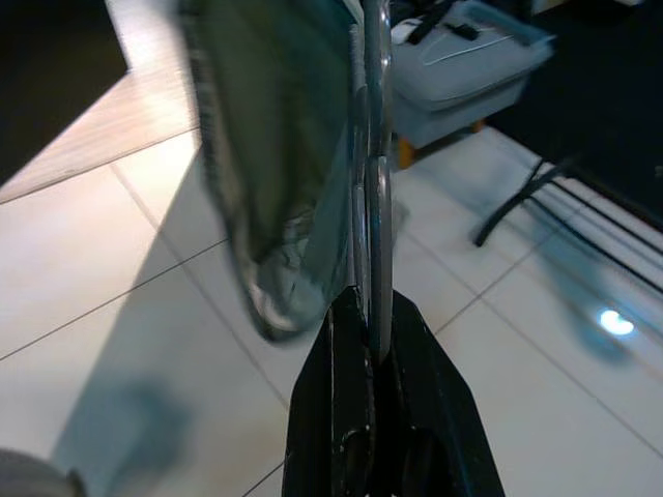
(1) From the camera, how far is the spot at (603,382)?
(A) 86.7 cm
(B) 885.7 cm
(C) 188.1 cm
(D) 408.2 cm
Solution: A
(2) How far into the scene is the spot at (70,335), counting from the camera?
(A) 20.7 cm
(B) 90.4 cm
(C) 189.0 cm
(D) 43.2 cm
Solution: B
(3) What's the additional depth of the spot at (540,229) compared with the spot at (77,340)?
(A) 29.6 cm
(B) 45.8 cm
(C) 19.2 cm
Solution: C
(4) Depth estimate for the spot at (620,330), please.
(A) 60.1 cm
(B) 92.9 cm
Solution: B
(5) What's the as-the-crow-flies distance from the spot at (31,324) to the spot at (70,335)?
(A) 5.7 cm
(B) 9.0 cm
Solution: B
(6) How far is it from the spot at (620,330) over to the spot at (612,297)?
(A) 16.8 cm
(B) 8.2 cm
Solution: B
